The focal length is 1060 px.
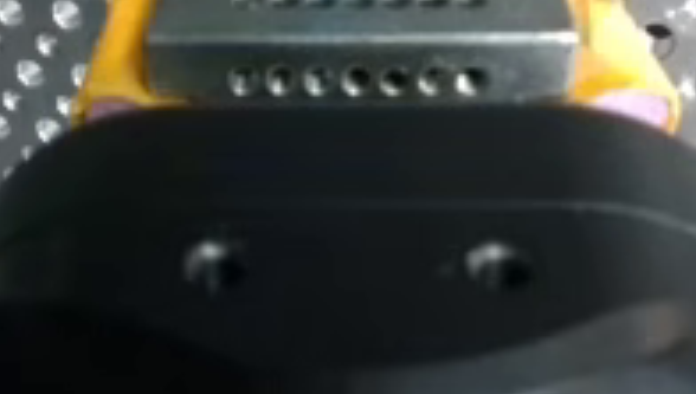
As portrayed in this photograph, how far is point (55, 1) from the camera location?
301 millimetres

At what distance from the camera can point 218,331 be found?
0.229ft

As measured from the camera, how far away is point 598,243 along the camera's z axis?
7.7 cm

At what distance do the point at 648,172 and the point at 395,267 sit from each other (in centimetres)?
2.4

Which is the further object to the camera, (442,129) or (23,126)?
(23,126)

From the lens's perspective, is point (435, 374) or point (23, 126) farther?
point (23, 126)

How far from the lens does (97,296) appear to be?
73 mm

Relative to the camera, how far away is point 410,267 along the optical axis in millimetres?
75

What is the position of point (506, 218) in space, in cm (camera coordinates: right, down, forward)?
(1.2, 0.2, 7.9)

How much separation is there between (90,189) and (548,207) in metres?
0.035

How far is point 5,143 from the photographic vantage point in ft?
1.123

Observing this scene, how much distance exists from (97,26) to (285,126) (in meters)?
0.227

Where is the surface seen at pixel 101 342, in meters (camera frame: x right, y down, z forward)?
(-0.017, 0.010, 0.071)

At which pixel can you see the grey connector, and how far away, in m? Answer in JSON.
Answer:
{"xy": [360, 65], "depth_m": 0.119}

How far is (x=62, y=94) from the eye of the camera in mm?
321

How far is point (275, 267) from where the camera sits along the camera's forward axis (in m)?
0.075

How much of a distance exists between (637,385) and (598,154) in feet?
0.074

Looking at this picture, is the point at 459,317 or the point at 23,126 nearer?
the point at 459,317
